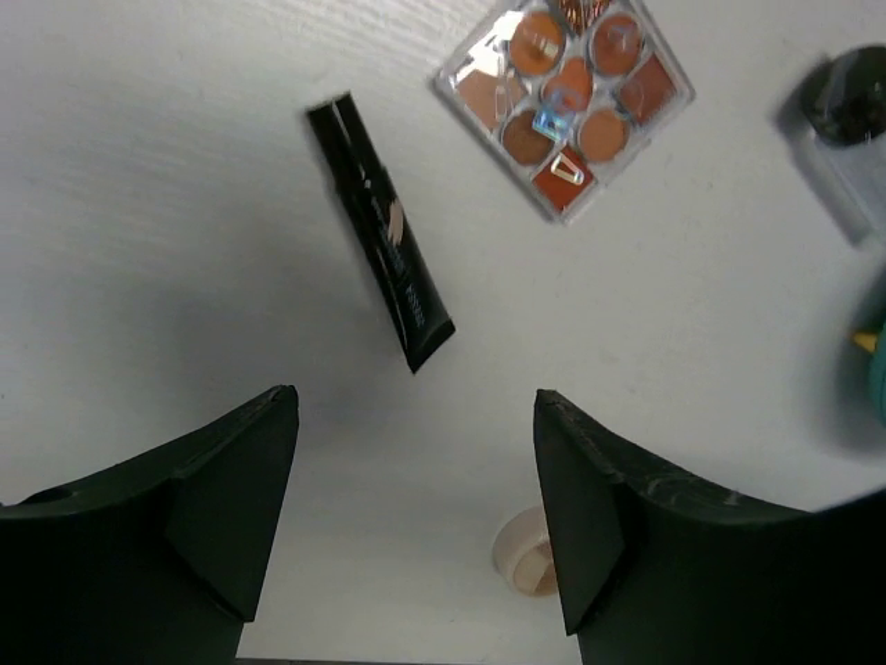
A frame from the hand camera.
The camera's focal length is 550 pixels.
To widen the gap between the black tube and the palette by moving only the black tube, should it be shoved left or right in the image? left
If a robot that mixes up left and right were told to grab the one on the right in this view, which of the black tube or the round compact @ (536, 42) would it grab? the black tube
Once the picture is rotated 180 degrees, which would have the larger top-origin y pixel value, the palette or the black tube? the palette
